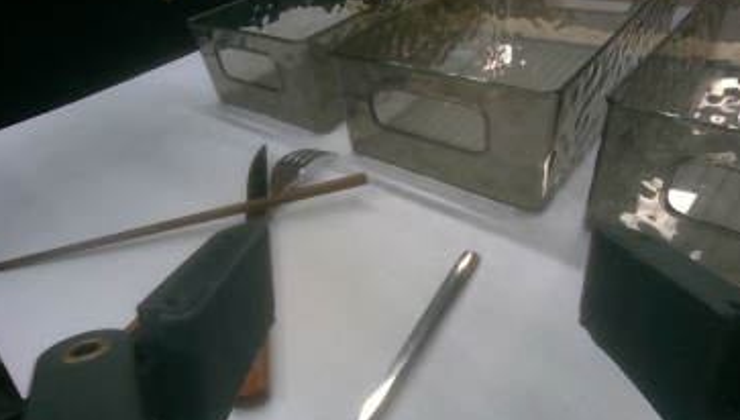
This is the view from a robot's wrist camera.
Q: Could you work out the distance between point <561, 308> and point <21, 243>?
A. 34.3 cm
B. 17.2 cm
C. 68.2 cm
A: A.
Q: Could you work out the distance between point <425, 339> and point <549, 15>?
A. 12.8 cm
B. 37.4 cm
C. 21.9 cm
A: B.
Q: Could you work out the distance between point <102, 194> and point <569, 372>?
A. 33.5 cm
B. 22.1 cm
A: A.
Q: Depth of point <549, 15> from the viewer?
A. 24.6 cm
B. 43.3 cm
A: B.
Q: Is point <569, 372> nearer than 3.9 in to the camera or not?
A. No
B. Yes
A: A.
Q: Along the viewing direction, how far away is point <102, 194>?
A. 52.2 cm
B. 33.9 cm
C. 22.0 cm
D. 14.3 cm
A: B.
